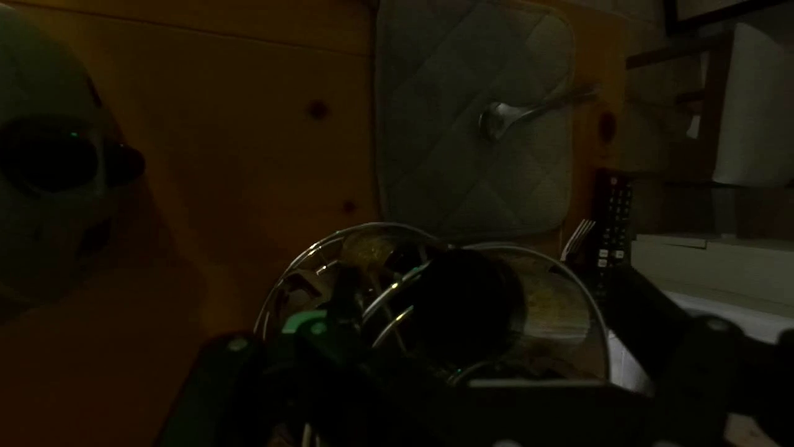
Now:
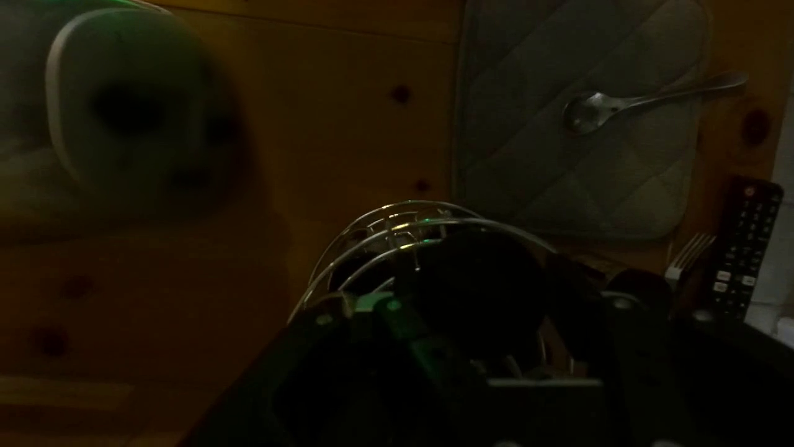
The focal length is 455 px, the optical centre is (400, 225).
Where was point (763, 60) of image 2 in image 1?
[607, 71]
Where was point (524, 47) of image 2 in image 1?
[435, 59]
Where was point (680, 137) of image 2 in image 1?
[561, 139]
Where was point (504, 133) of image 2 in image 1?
[424, 145]
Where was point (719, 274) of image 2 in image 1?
[601, 252]
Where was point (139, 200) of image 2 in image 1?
[47, 283]
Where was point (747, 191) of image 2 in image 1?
[612, 181]
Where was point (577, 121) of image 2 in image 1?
[492, 131]
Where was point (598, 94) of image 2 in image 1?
[502, 104]
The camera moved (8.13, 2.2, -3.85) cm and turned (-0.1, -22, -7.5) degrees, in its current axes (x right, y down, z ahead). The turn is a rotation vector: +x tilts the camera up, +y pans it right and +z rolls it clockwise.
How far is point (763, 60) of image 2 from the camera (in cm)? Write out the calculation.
Same point in image 1: (607, 71)
Lens distortion: small
Without the rotation = (607, 71) rotated by (0.1, 22, 7.5) degrees = (907, 70)
Disparity in x = 907 - 763 = 144 px
Pixels from centre = 907 - 400 = 507 px
Depth = (focal length * move right - pixels from centre * move ahead) / disparity = (455 * 8.13 - 507 * (-3.85)) / 144 = (3699.15 - (-1951.95)) / 144 = 5651.1 / 144 = 39.2 cm
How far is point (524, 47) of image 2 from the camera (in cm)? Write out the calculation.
Same point in image 1: (435, 59)
Lens distortion: small
Without the rotation = (435, 59) rotated by (0.1, 22, 7.5) degrees = (651, 57)
Disparity in x = 651 - 524 = 127 px
Pixels from centre = 651 - 400 = 251 px
Depth = (focal length * move right - pixels from centre * move ahead) / disparity = (455 * 8.13 - 251 * (-3.85)) / 127 = (3699.15 - (-966.35)) / 127 = 4665.5 / 127 = 36.7 cm
